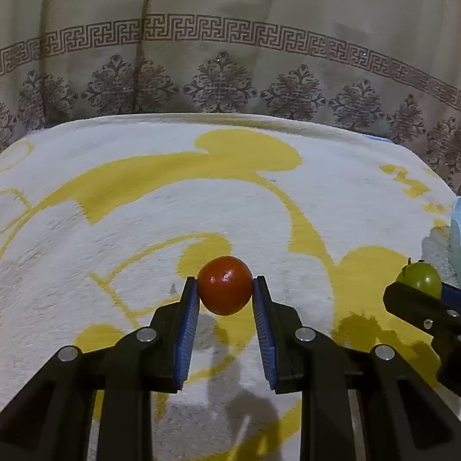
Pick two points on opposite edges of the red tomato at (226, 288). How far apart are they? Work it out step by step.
Physical span: about 2.7 cm
Endpoints: (212, 259), (238, 311)
Apparent span = sqrt((238 - 212)^2 + (311 - 259)^2) = 58 px
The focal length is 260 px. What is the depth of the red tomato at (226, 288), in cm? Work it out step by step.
Depth = focal length * physical span / apparent span = 260 * 2.7 / 58 = 12.1 cm
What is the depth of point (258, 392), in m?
0.140
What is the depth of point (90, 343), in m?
0.147
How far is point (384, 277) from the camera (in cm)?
21.5
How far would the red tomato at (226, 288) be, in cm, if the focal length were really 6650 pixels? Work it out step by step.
Depth = focal length * physical span / apparent span = 6650 * 2.7 / 58 = 309.6 cm
